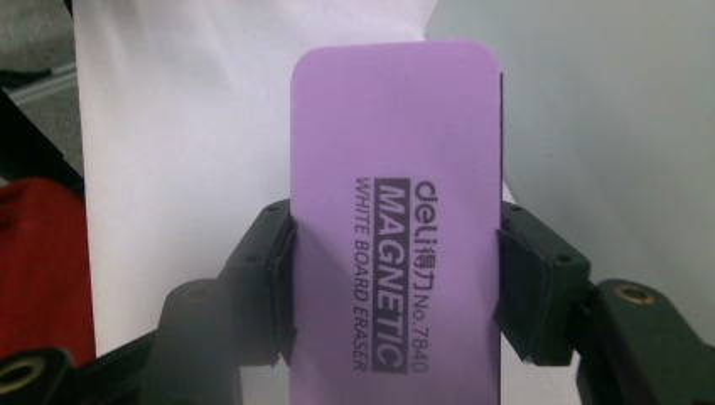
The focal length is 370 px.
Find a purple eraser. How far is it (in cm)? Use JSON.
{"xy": [395, 103], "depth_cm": 7.9}
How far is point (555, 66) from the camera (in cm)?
14.6
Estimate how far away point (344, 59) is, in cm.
8.0
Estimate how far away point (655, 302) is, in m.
0.06
